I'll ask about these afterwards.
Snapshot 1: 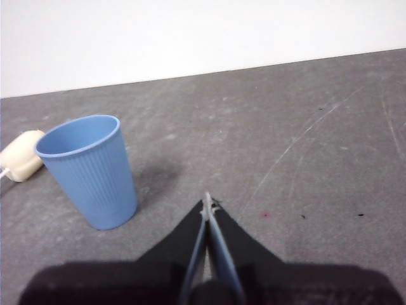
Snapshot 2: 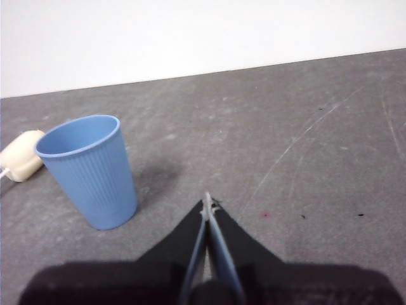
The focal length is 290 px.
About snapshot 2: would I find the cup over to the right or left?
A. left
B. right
A.
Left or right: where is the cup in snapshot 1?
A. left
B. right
A.
